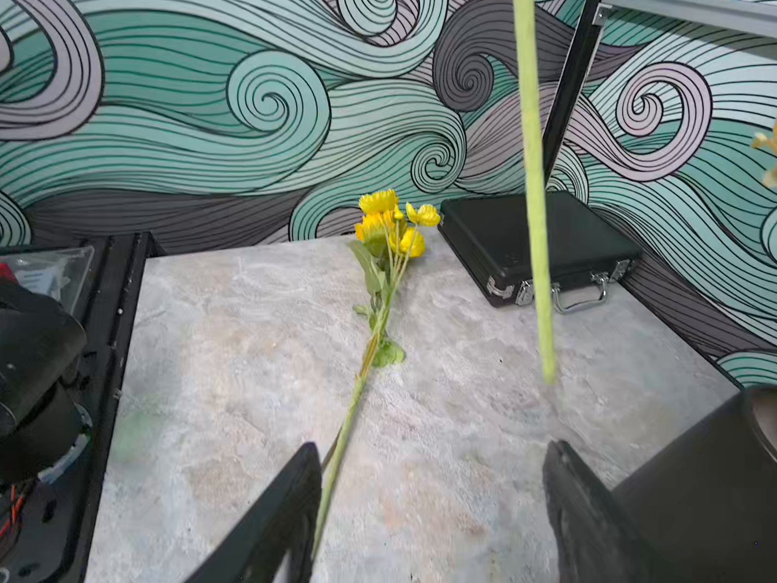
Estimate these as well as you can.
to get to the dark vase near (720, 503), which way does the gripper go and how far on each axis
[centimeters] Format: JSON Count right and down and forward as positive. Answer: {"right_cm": 15.9, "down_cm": 11.3, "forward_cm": 6.0}
